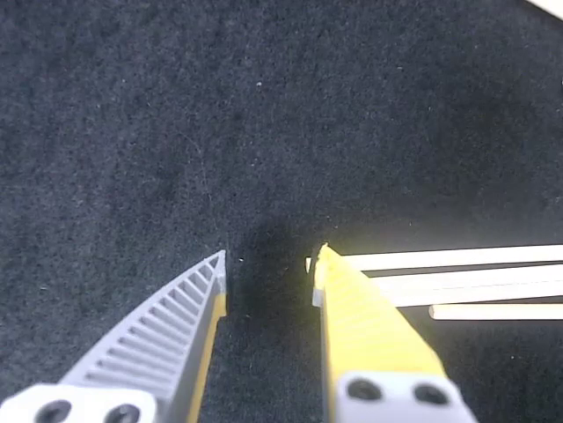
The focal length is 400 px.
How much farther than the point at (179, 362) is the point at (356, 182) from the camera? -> approximately 2.4 in
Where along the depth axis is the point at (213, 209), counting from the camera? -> approximately 5.6 in
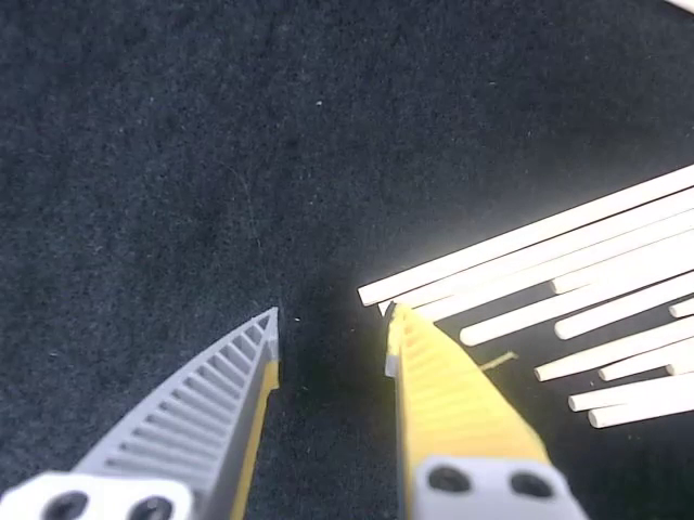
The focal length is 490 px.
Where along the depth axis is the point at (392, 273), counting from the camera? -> approximately 5.7 in
